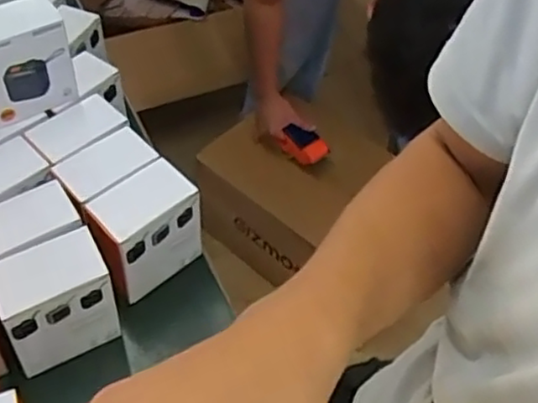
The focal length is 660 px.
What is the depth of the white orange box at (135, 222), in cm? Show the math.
Opposite edges: (101, 252), (198, 192)
Real size ≈ 12.0 cm
Size in the image = √((198 - 101)² + (252 - 192)²) = 114 px
Distance from the camera = focal length × real size / size in the image = 660 × 12.0 / 114 = 69.5 cm
